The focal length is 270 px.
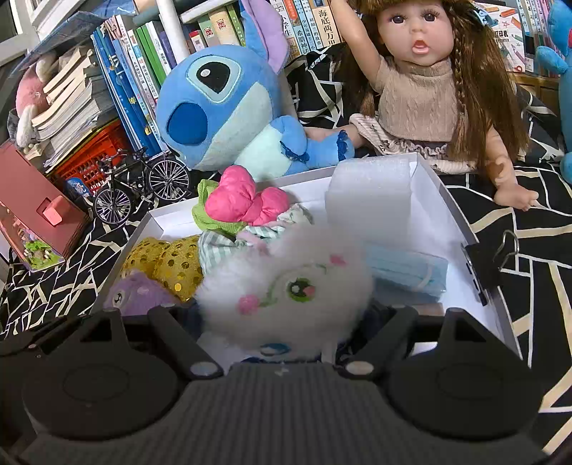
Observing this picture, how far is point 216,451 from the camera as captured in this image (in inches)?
1.37

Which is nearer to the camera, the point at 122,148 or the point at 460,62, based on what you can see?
the point at 460,62

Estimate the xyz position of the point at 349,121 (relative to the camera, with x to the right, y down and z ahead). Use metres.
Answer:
(0.077, -0.124, 0.282)

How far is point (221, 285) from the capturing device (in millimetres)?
124

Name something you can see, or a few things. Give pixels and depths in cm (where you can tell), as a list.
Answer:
- box [429,186]: 19.2 cm
- green cloth [208,225]
- white fluffy plush [286,286]: 11.6 cm
- pink puffy bow [243,200]: 18.5 cm
- binder clip [483,265]: 12.2 cm
- blue face mask [408,272]: 15.0 cm

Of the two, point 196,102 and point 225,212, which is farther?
point 196,102

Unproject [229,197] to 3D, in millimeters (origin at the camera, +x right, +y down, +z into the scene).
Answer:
(-37, -21, 182)

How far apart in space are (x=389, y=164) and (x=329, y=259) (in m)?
0.11

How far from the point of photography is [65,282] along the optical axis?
301 millimetres

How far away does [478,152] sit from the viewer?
7.51 inches

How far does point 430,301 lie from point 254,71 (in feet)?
0.75

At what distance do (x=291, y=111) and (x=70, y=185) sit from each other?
45.6cm

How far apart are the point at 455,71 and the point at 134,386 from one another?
0.28 m

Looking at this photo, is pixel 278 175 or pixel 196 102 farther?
pixel 278 175

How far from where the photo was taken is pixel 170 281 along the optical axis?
188 millimetres

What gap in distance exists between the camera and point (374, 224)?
0.18 m

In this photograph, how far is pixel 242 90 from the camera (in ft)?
0.69

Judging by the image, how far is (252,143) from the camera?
24.8 centimetres
